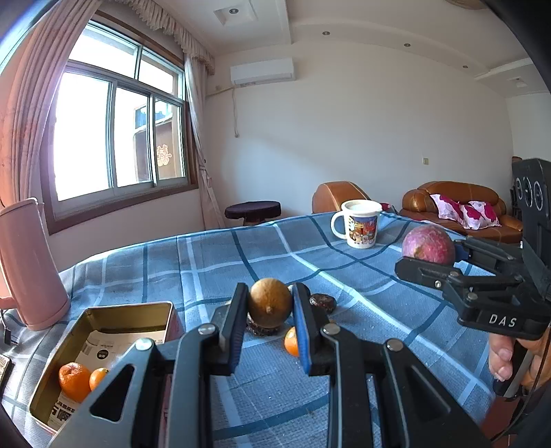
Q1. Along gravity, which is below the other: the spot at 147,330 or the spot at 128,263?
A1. the spot at 147,330

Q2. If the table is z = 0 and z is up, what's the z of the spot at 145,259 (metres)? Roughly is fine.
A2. approx. 0.03m

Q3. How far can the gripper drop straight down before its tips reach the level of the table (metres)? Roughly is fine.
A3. approx. 0.11m

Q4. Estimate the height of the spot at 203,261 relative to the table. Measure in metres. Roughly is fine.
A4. approx. 0.02m

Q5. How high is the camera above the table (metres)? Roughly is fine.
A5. approx. 0.18m

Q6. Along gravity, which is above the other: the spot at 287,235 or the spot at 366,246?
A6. the spot at 287,235

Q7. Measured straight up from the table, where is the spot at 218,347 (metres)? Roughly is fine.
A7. approx. 0.12m

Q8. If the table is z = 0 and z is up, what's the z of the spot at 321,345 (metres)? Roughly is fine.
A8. approx. 0.12m

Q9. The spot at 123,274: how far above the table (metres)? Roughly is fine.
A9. approx. 0.02m

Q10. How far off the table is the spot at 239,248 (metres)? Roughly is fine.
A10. approx. 0.02m

